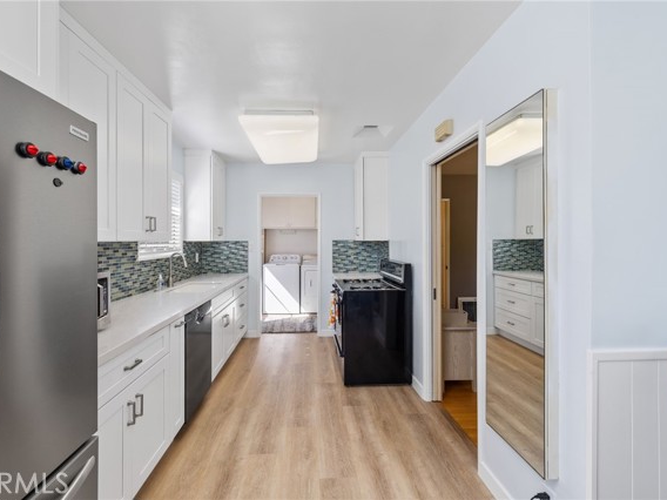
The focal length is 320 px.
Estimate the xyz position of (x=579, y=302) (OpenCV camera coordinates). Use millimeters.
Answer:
(932, 198, 1249)

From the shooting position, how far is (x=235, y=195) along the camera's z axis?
181 inches

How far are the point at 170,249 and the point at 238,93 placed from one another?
1.98 m

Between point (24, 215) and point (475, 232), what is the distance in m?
5.43

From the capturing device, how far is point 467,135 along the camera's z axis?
6.65 ft

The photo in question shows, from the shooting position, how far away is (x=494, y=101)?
1751 mm

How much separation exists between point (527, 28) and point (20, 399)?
2.28 m

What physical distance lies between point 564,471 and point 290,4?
7.66 ft

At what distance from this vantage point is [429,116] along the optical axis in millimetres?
2702

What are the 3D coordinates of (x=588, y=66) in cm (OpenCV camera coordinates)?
(92, -67, 119)

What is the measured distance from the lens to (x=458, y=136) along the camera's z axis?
2.15m

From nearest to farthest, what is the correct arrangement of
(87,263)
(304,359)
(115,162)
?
(87,263), (115,162), (304,359)

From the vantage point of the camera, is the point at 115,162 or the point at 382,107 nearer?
the point at 115,162

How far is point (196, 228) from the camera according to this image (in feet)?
12.9

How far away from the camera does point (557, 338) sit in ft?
4.39

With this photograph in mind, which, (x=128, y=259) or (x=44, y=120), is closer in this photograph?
(x=44, y=120)

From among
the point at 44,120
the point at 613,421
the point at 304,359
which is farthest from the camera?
the point at 304,359

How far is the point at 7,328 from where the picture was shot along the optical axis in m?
0.74

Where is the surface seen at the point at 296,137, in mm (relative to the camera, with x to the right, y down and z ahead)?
(-335, -1006, 2859)

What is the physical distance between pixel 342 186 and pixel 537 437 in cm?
381

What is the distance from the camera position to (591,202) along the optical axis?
3.94 feet

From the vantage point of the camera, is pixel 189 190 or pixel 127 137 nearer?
pixel 127 137

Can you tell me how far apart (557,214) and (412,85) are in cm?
146
